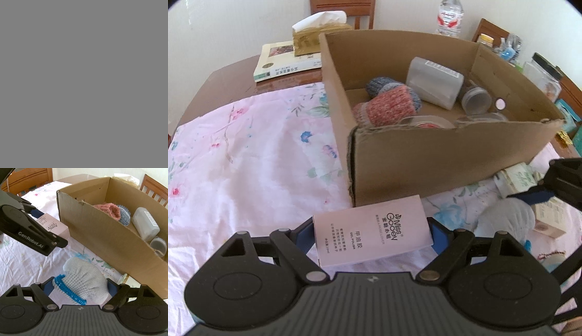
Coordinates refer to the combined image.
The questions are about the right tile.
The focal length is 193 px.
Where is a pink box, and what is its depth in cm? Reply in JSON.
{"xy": [372, 232], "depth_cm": 12.5}
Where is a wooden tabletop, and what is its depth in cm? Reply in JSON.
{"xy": [232, 77], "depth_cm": 34.5}
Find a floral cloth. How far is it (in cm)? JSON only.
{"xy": [245, 144], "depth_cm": 21.8}
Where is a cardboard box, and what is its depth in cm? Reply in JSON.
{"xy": [440, 160], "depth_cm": 13.2}
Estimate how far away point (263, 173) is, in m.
0.197
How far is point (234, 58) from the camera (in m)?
0.852
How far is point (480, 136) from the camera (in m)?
0.117
